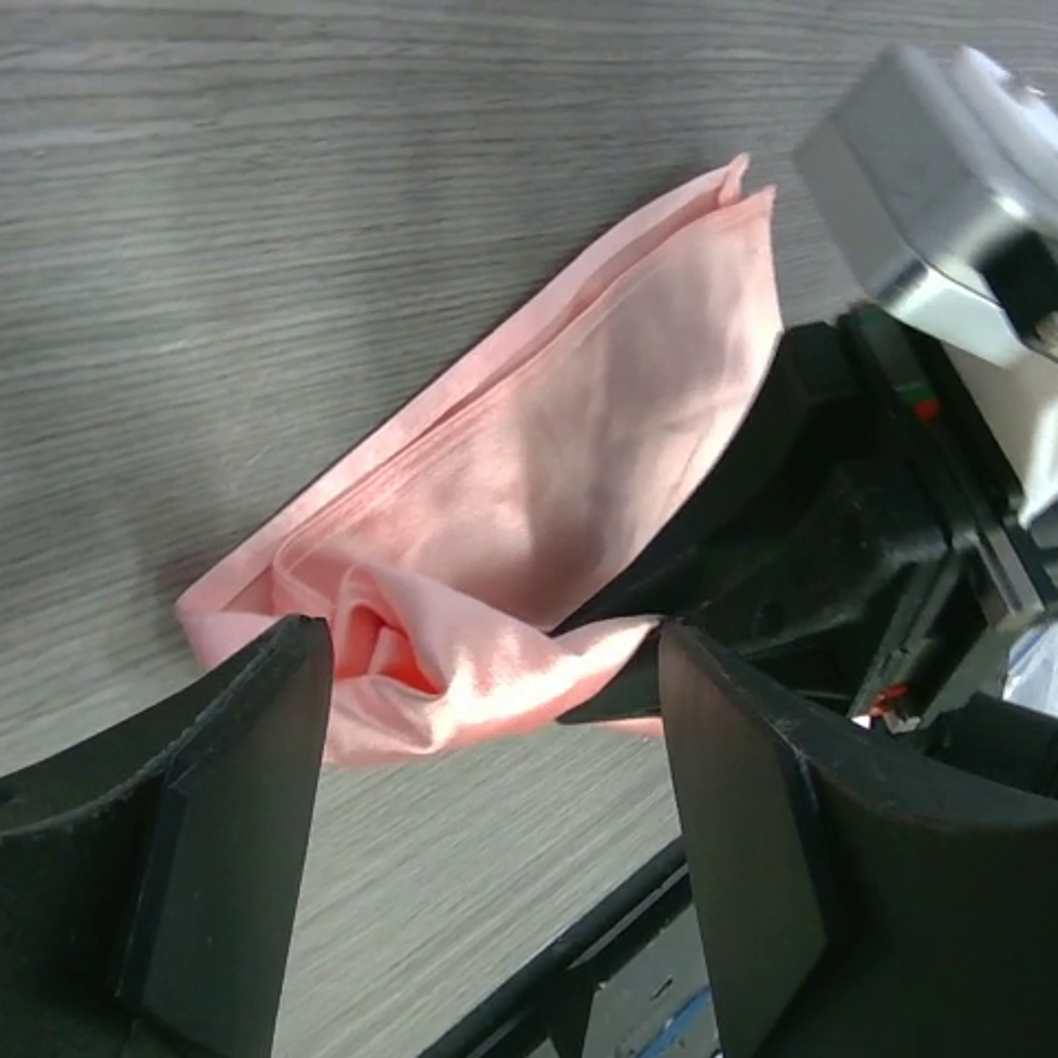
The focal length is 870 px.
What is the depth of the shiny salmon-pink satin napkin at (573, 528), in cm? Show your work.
True size ≈ 8.2 cm
Edges: (442, 375), (654, 623)
Size in pixels = √((654 - 442)² + (623 - 375)²) = 326 px
Depth = focal length × true size / size in pixels = 870 × 8.2 / 326 = 21.9 cm
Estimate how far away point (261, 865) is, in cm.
10.6
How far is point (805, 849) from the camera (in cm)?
7.8
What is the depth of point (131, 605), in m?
0.172
